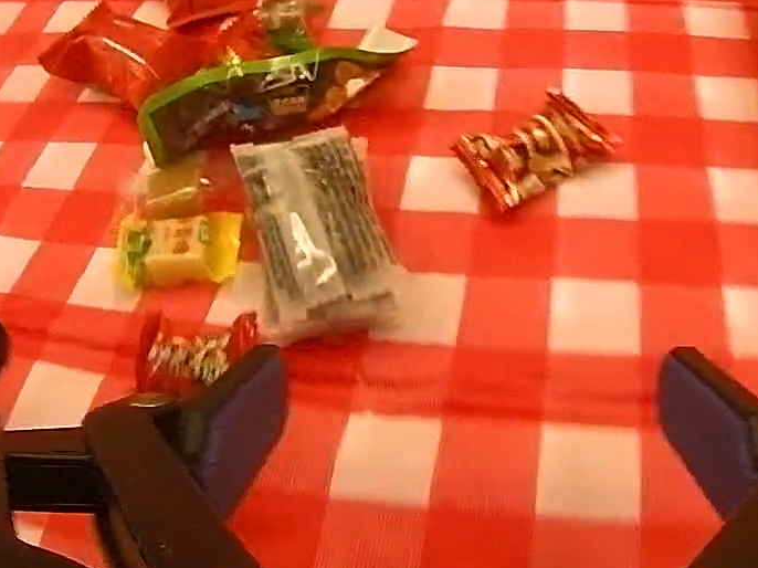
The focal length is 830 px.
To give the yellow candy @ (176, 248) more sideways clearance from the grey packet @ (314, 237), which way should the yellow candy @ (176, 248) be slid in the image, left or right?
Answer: left
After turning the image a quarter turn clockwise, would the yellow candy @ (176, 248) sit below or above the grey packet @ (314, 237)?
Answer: above
